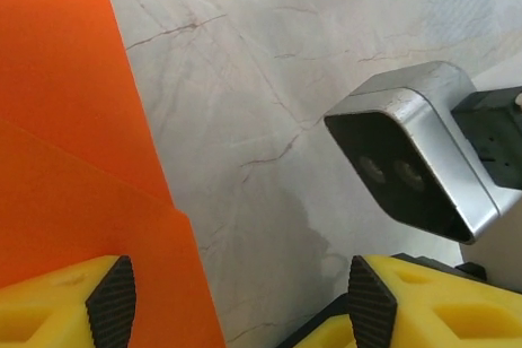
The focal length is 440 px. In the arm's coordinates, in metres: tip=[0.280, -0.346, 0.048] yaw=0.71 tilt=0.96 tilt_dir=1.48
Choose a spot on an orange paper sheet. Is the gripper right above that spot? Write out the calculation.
Orange paper sheet: pixel (21, 168)
Spot straight below the gripper: (160, 261)
Error right in the picture ≈ -0.035 m
Error up in the picture ≈ 0.024 m
Picture right, in the arm's axes = (cos(yaw), sin(yaw)) = (cos(0.71), sin(0.71)) = (0.758, 0.652)
Picture up, in the arm's axes = (-sin(yaw), cos(yaw)) = (-0.652, 0.758)
Move = error right × picture right + error up × picture up = -0.035 × (0.758, 0.652) + 0.024 × (-0.652, 0.758) = (-0.042, -0.005) m
Goal = tip + move = (0.280, -0.346) + (-0.042, -0.005) = (0.238, -0.351) m
Distance to move = √((-0.042)² + (-0.005)²) = 0.042 m
Lined up (within 0.02 m)? 0.042 ≥ 0.02, so no
